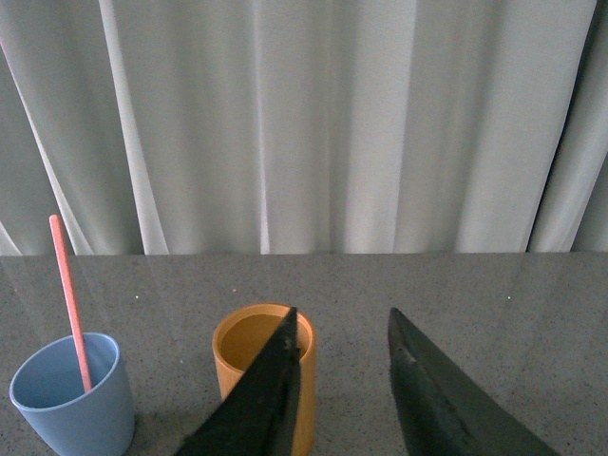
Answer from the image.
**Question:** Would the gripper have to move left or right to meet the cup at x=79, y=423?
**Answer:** Left

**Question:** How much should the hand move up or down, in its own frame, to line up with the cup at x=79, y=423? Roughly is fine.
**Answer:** 20 centimetres down

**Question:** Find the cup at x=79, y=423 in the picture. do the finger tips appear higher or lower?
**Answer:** Higher

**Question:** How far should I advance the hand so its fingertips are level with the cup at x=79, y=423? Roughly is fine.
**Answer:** Roughly 10 centimetres

